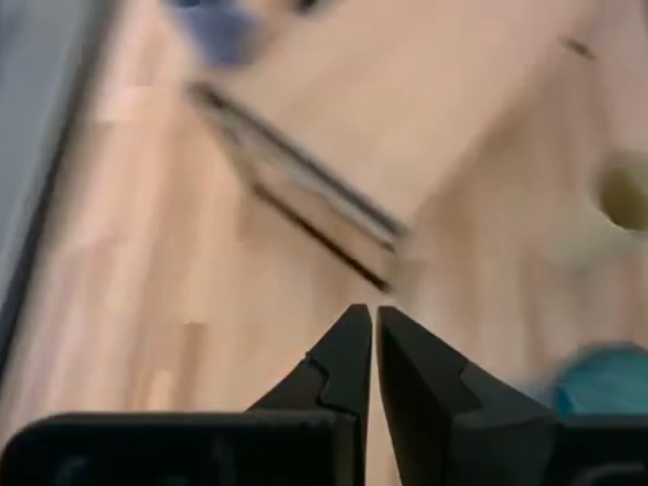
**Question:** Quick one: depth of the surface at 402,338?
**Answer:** ~0.084 m.

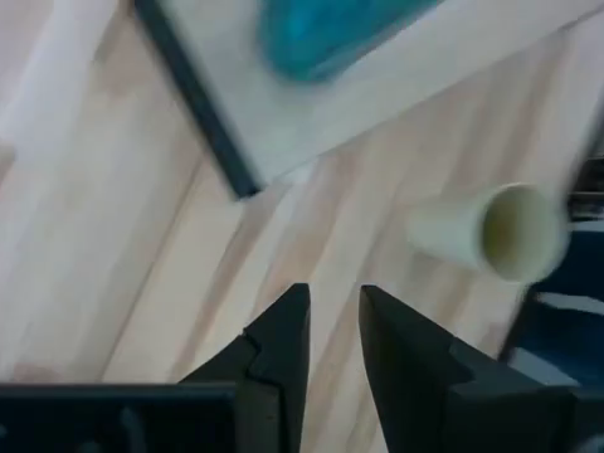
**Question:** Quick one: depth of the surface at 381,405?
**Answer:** ~0.082 m.

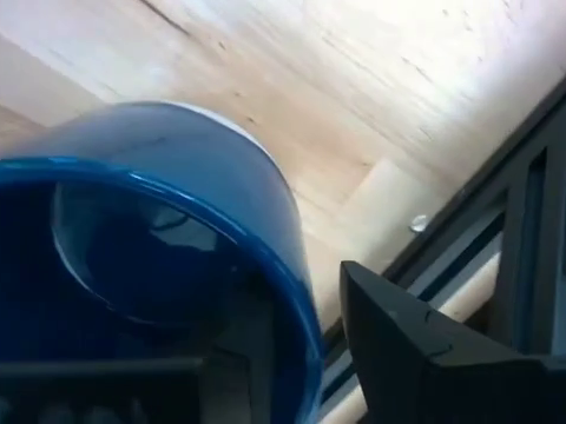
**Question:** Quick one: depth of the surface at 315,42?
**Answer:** ~0.139 m.

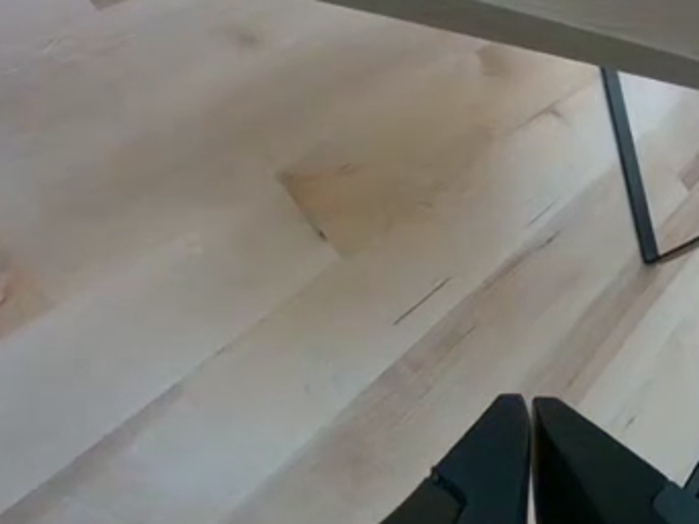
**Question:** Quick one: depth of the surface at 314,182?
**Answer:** ~0.284 m.

